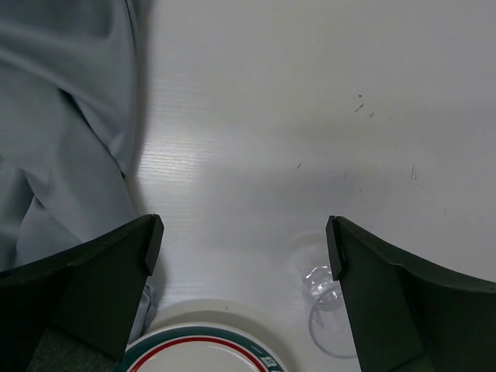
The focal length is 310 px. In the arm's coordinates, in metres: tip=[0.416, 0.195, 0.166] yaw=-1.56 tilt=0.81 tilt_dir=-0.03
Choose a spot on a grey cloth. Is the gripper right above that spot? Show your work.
Grey cloth: pixel (70, 63)
Going straight down, the gripper lands at: (245, 194)
Error right in the picture: about -0.146 m
Error up in the picture: about 0.114 m
Picture right, in the arm's axes = (cos(yaw), sin(yaw)) = (cos(-1.56), sin(-1.56)) = (0.011, -1.000)
Picture up, in the arm's axes = (-sin(yaw), cos(yaw)) = (1.000, 0.011)
Move = error right * picture right + error up * picture up = -0.146 * (0.011, -1.000) + 0.114 * (1.000, 0.011) = (0.112, 0.147) m
Goal = tip + move = (0.416, 0.195) + (0.112, 0.147) = (0.528, 0.342) m
Distance to move = sqrt(0.112^2 + 0.147^2) = 0.185 m
Lined up (within 0.02 m)? 0.185 >= 0.02, so no
